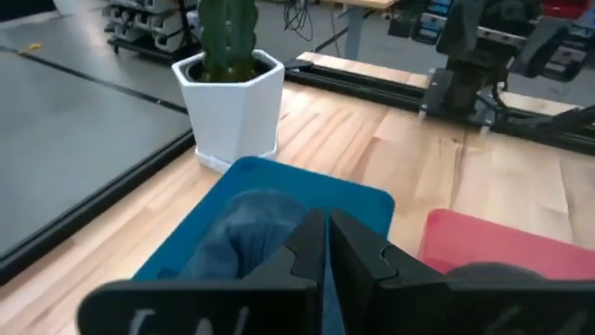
- To get my fingers lined up with the blue hat at [247, 232], which way and how far do I move sideways? Report lengths in millimetres.
- 54 mm to the left
- What's the image-vertical offset of the blue hat at [247, 232] from the gripper's line in the wrist camera? Report lengths in millimetres.
- 77 mm down
- Robot self-check: advance 49 mm in gripper direction; still short of the blue hat at [247, 232]? Answer yes or no.
- yes
